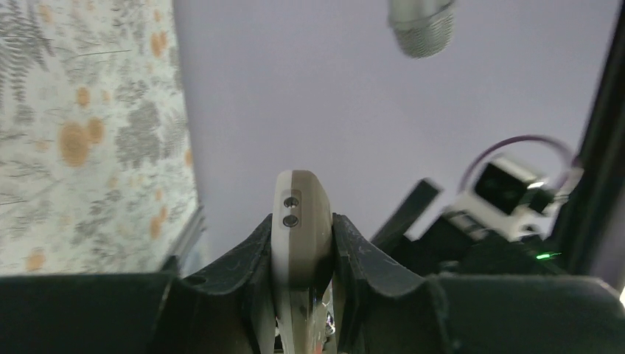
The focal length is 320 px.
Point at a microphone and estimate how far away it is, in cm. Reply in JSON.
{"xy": [419, 18], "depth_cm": 22.1}
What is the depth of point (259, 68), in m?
0.682
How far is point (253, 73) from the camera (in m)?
0.685
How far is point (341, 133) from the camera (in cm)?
74.2
